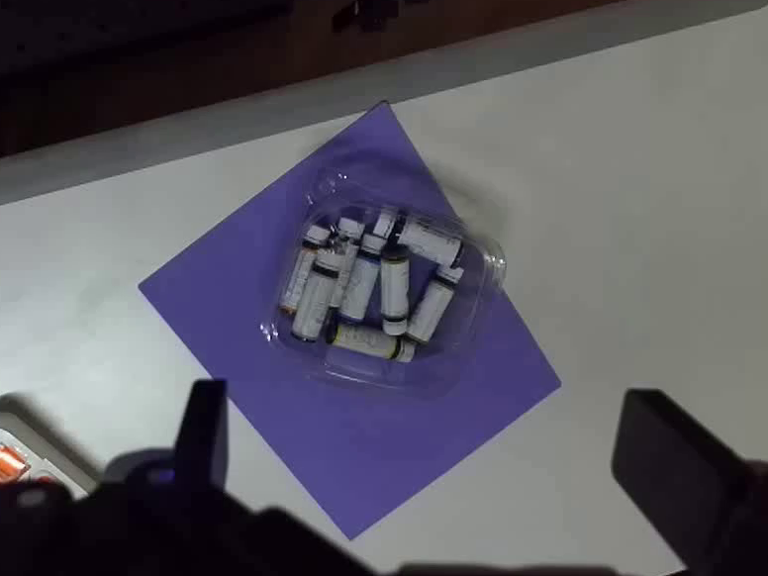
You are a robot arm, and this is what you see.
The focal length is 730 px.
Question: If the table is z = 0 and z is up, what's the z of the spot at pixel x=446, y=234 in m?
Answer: 0.032 m

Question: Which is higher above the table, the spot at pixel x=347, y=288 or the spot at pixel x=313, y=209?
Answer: the spot at pixel x=347, y=288

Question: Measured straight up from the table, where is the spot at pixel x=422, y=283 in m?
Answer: 0.019 m

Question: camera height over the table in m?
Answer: 0.613 m

